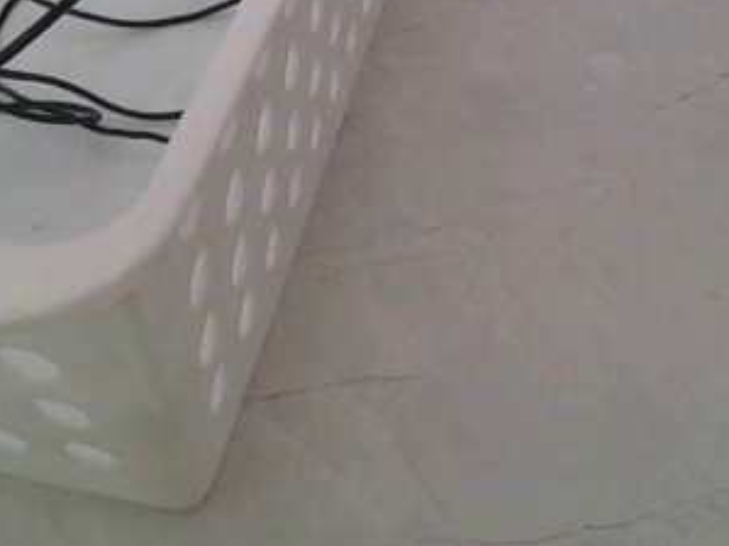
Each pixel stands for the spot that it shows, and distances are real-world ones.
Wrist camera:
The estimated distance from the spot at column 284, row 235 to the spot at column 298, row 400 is 31 millimeters.
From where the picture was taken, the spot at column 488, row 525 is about 168 millimeters away.
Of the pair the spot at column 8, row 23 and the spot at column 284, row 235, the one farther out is the spot at column 8, row 23.
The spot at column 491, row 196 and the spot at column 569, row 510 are 71 millimeters apart.
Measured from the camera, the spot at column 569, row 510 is 170 millimeters away.
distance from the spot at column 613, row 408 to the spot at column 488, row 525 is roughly 33 millimeters
